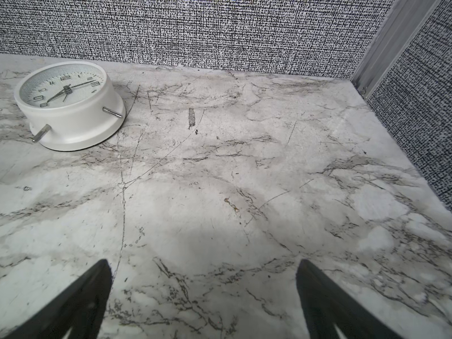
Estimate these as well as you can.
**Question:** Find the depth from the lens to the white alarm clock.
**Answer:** approx. 0.222 m

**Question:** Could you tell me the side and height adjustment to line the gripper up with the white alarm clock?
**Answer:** left by 0.155 m and up by 0.047 m

